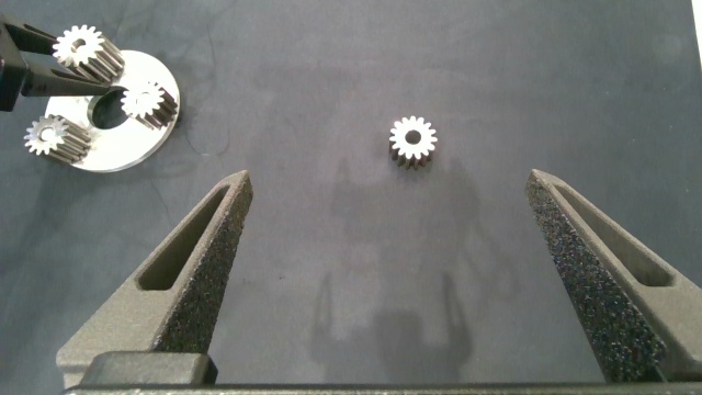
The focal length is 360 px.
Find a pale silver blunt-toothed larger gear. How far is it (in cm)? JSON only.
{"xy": [412, 138], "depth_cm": 32.8}
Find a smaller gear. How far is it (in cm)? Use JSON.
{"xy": [57, 138], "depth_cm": 32.5}
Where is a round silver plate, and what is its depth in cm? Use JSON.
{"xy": [123, 146], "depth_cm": 35.3}
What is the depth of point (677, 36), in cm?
36.4
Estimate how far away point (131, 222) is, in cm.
34.0
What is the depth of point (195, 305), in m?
0.081
